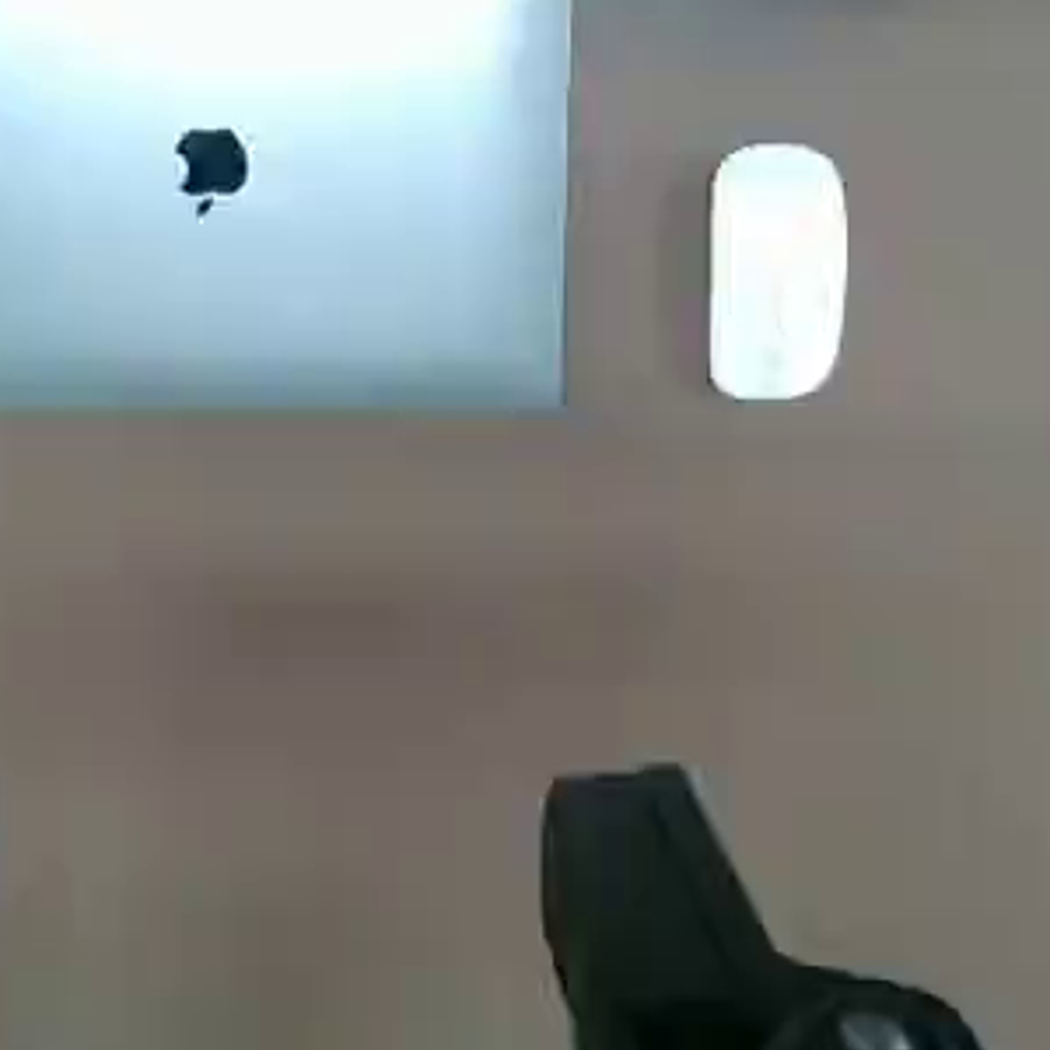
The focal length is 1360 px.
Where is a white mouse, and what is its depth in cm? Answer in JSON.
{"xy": [775, 194], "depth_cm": 58.6}
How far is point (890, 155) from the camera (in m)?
0.594
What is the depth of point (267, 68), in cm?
57.5
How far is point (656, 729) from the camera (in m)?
0.634
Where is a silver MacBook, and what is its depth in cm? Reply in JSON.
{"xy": [190, 159], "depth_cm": 58.0}
